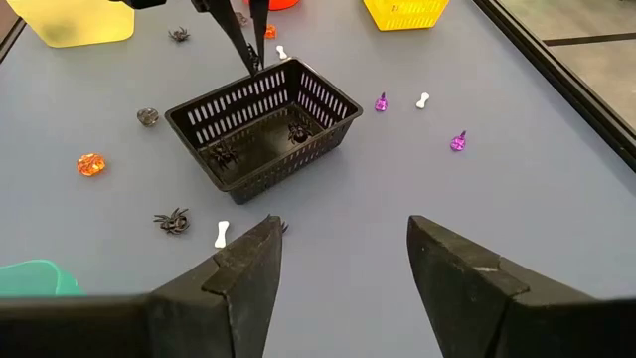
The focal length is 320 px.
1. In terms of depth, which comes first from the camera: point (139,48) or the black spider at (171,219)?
black spider at (171,219)
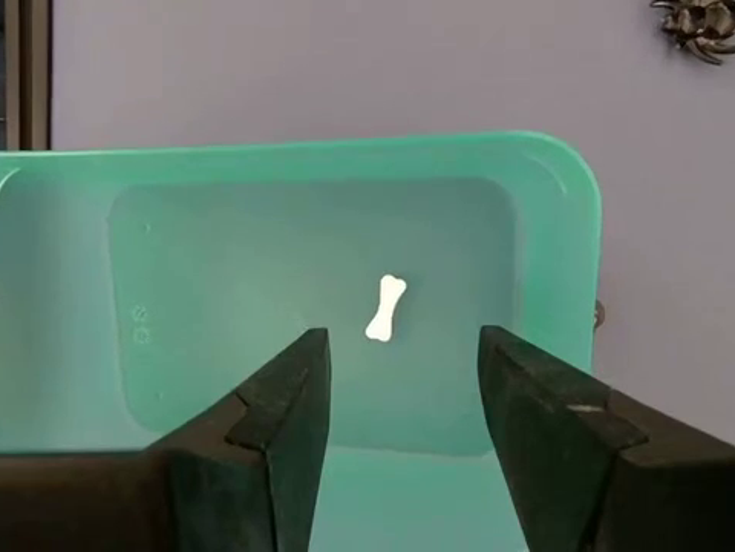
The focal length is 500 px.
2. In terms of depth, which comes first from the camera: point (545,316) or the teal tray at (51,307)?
point (545,316)
